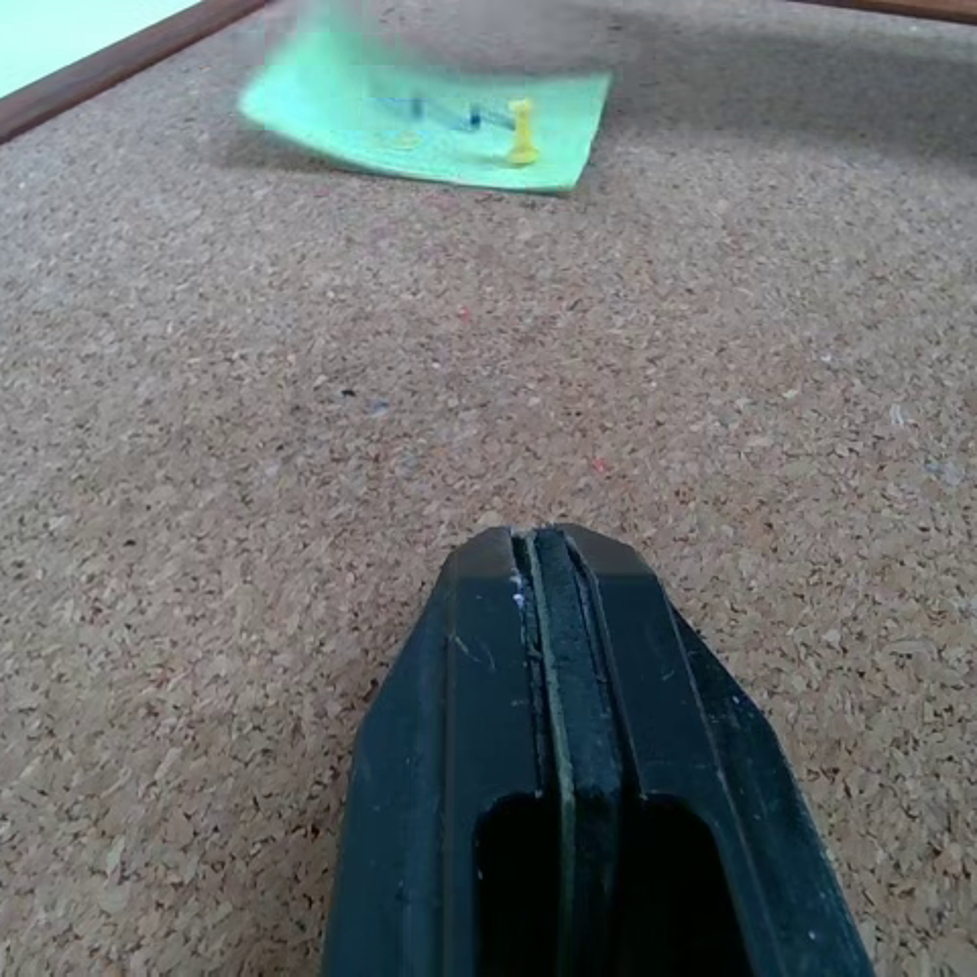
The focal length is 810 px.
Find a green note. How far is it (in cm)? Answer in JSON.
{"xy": [334, 92], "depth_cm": 20.3}
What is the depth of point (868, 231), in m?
0.163
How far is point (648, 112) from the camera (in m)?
0.201
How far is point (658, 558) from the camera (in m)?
0.111
